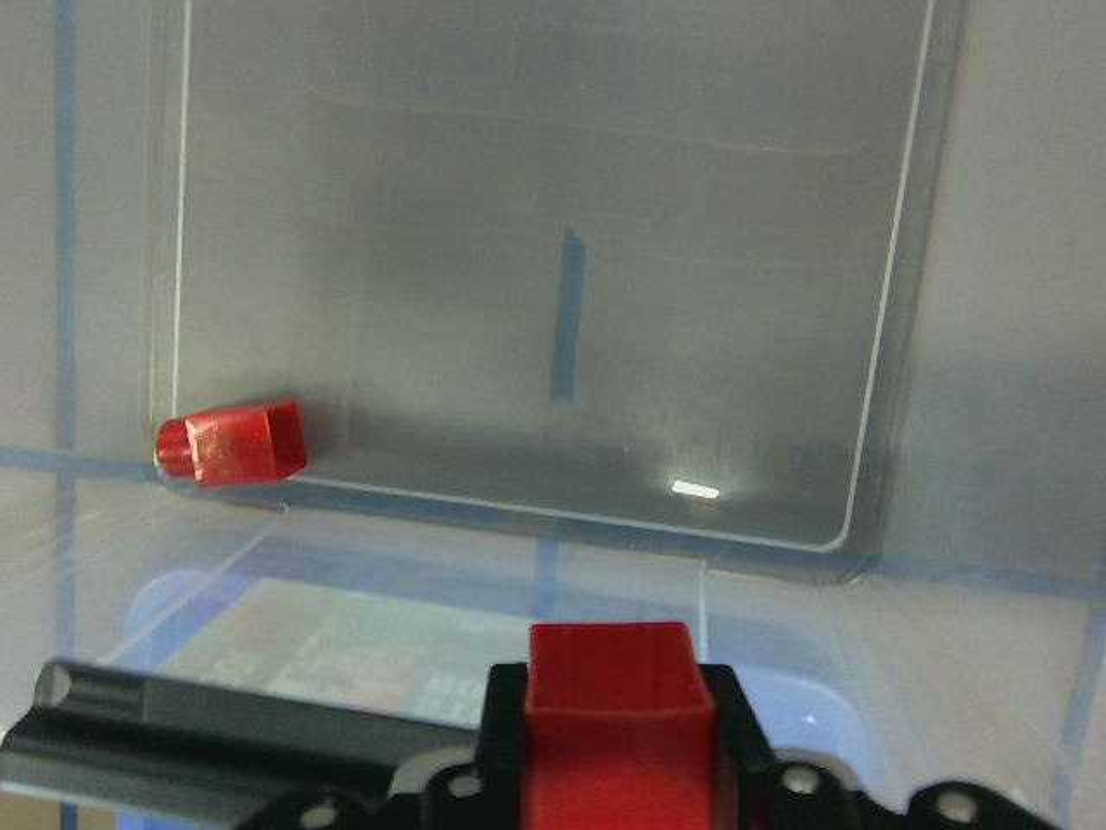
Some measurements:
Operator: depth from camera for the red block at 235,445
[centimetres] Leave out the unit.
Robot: 32.9
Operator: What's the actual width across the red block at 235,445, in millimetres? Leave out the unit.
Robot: 32
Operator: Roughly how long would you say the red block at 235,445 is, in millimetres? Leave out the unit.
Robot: 61
